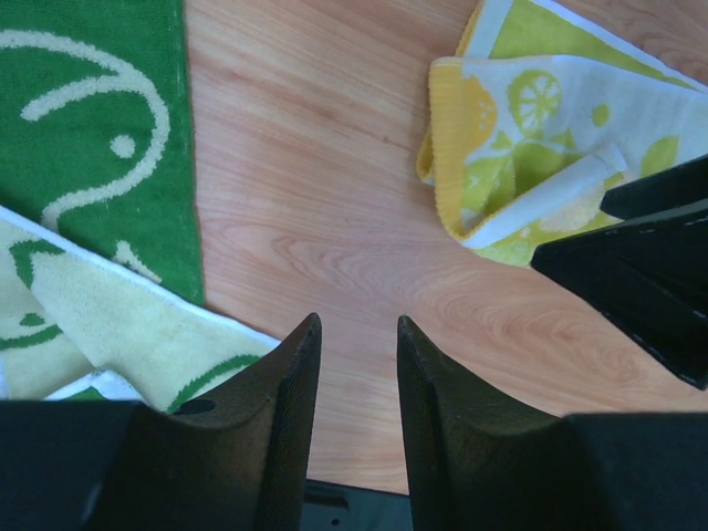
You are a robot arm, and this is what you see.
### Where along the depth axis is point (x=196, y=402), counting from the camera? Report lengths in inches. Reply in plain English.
The range from the camera to point (x=196, y=402) is 3.0 inches.

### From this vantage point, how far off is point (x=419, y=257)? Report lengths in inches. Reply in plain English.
The range from the camera to point (x=419, y=257) is 11.4 inches.

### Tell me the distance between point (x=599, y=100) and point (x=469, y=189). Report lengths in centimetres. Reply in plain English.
Going straight from point (x=599, y=100) to point (x=469, y=189) covers 11.2 centimetres.

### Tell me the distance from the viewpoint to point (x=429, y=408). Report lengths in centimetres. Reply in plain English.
Point (x=429, y=408) has a depth from the camera of 7.8 centimetres.

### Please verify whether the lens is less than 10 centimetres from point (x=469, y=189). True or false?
false

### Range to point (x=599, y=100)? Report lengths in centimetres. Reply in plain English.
The depth of point (x=599, y=100) is 27.6 centimetres.

